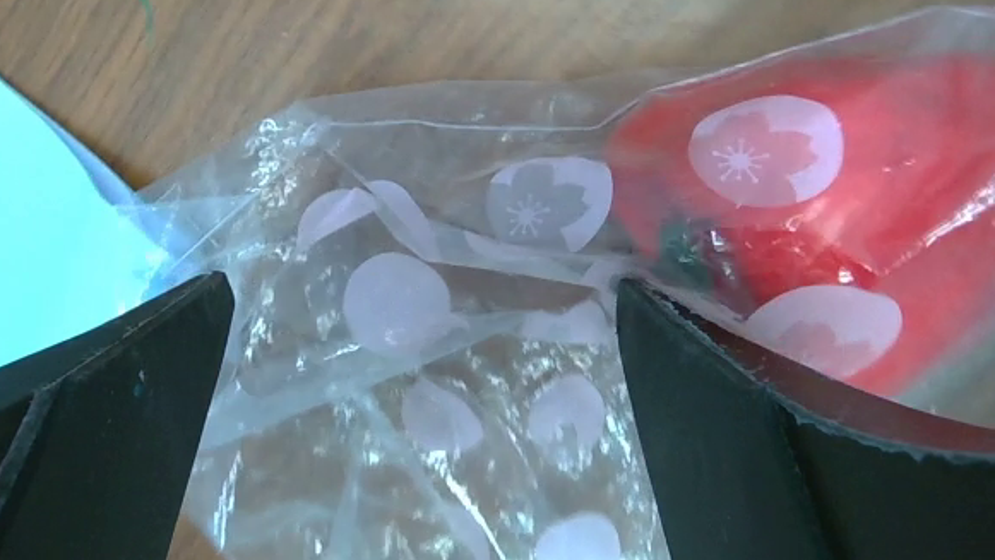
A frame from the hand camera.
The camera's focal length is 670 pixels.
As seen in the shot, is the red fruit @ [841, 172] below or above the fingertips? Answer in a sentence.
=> In the shot, the red fruit @ [841, 172] is above the fingertips.
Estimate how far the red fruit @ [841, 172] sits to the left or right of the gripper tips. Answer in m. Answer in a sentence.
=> The side offset from the fingertips to the red fruit @ [841, 172] works out to 0.107 m to the right.
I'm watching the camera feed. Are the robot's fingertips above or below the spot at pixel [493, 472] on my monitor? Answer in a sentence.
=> In the shot, the robot's fingertips are above the spot at pixel [493, 472].
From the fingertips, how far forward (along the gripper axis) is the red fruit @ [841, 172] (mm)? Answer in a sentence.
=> To be level with the red fruit @ [841, 172], the gripper must still advance 34 mm.
